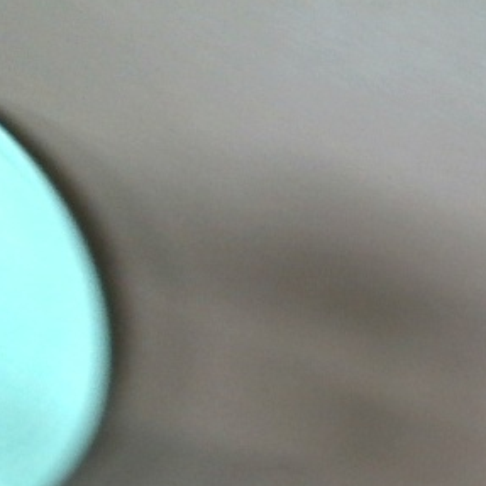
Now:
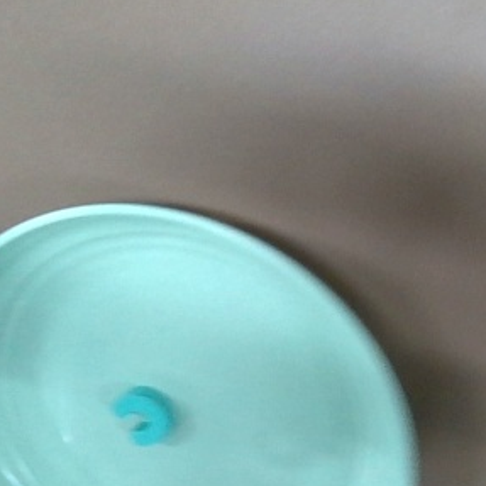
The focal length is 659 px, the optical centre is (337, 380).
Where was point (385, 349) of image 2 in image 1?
[80, 221]
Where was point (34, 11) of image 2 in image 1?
out of view
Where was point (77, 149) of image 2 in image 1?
out of view
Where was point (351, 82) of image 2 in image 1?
out of view
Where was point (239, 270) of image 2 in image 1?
out of view
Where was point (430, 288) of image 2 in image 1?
[119, 159]
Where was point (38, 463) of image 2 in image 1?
out of view
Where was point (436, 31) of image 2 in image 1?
out of view
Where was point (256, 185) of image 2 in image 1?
out of view
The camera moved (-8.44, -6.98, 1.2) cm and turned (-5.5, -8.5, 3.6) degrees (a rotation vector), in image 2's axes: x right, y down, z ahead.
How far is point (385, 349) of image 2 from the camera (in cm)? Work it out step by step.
Match in image 1: (80, 221)
Lens distortion: small
Without the rotation = (80, 221) rotated by (5.5, 8.5, -3.6) degrees = (171, 175)
Parallax in x = 171 - 385 = -214 px
Pixels from centre = 171 - 337 = -166 px
Depth = (focal length · move right - pixels from centre · move ahead) / parallax = (659 · (-8.44) - (-166) · 1.2) / (-214) = (-5561.96 - (-199.2)) / (-214) = -5362.76 / (-214) = 25.1 cm
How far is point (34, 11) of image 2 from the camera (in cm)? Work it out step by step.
Match in image 1: out of view, so can't triangulate
Depth by eye ≈ 21.2 cm
